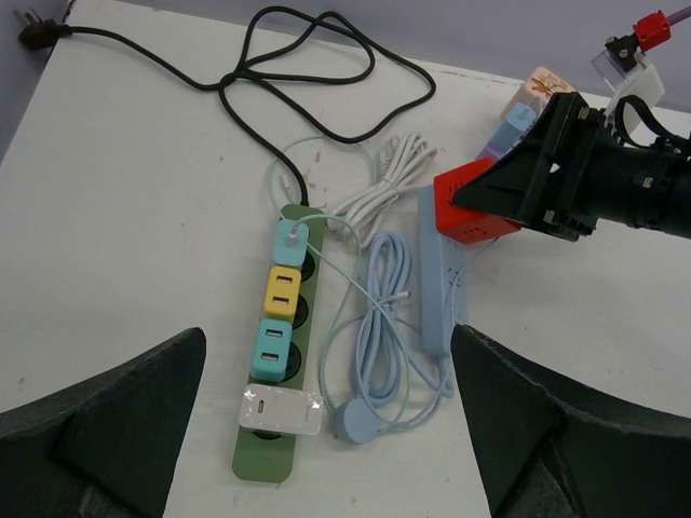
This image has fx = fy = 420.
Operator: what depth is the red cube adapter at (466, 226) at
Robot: The camera is 38.6 centimeters from the red cube adapter at (466, 226).
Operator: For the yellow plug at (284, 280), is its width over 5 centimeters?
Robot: no
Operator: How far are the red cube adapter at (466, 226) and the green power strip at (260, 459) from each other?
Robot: Roughly 26.3 centimeters in a straight line.
